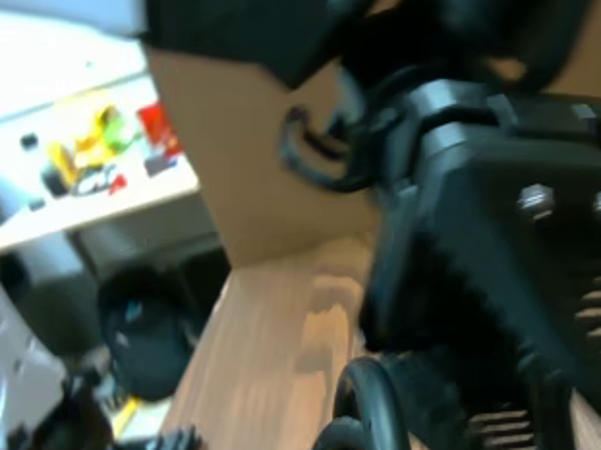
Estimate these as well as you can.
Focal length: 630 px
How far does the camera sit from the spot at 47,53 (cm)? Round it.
247 centimetres
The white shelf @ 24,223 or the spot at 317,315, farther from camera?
the white shelf @ 24,223
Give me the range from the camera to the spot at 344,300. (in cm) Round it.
76 centimetres
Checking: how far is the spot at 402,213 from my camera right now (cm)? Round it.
16 centimetres
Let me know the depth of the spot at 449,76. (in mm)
214 millimetres
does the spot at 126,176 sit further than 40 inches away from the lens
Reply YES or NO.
YES
